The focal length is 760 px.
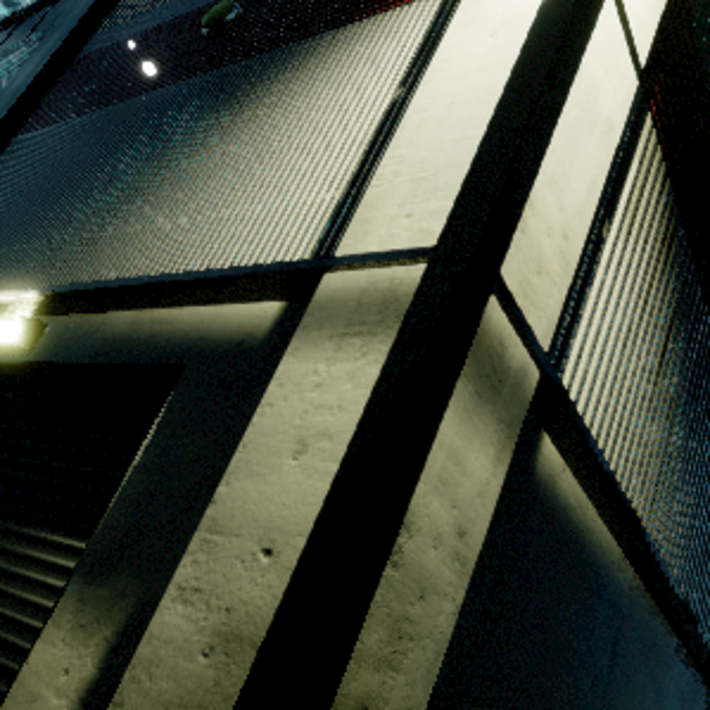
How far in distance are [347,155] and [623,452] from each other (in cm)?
314

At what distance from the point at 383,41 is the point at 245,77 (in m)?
1.63

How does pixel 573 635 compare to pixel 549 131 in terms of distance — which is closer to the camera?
pixel 549 131

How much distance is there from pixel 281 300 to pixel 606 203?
2.55 meters

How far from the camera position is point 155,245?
6.24 m

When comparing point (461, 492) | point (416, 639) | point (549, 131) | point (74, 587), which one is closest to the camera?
point (549, 131)

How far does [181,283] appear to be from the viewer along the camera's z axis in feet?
16.8

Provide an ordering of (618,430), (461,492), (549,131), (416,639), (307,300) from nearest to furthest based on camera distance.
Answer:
(549,131) < (416,639) < (461,492) < (307,300) < (618,430)

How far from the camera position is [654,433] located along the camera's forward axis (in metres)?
6.60

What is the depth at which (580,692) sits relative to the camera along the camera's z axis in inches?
213

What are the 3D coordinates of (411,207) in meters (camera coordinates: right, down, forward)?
(0.32, -0.78, 4.29)

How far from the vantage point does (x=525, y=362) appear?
420 centimetres

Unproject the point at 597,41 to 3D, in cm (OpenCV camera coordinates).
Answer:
(151, -190, 489)

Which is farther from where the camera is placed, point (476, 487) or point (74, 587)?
point (74, 587)

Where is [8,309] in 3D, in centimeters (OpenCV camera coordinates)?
(-296, -34, 677)

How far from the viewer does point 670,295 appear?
686cm

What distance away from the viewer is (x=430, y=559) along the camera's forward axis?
347cm

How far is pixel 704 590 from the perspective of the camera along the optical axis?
811 centimetres

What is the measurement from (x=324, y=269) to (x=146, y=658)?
7.31 ft

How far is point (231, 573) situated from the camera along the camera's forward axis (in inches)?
130

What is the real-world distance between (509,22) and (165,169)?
340 cm

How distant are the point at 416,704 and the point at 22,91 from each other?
32.4 ft

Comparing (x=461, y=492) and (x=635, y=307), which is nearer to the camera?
(x=461, y=492)
